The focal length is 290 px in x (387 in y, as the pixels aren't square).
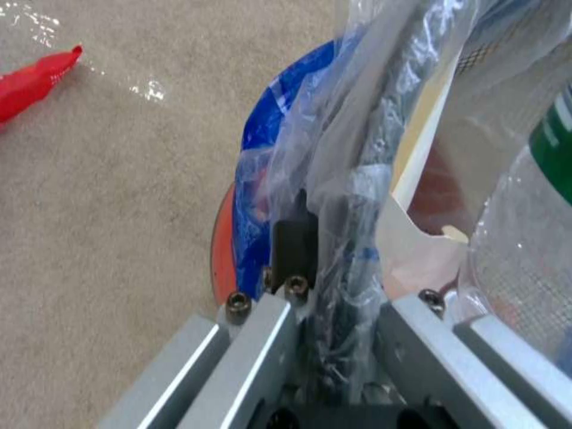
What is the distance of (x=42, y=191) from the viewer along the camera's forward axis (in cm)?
36.6

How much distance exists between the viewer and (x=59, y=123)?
39.4 centimetres

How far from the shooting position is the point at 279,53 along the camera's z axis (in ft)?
2.005

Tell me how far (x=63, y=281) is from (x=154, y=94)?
23.9 centimetres

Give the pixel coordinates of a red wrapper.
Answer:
(33, 84)

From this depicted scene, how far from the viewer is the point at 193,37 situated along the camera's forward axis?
52.4 cm

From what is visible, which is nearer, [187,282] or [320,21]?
[187,282]

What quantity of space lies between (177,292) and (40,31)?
340mm

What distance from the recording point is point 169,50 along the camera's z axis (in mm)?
495

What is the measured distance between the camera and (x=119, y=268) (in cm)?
38.2

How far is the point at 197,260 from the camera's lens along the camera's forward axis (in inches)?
16.83

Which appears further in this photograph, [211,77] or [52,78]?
[211,77]

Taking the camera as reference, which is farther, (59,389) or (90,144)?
(90,144)

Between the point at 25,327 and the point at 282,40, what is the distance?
55.7cm

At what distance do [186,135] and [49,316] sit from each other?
0.833 ft

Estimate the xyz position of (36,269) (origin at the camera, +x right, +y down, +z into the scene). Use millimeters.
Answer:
(-295, 50, 345)

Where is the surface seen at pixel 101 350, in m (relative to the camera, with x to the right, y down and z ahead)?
(-0.223, 0.126, 0.353)

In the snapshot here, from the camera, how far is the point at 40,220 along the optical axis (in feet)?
1.174
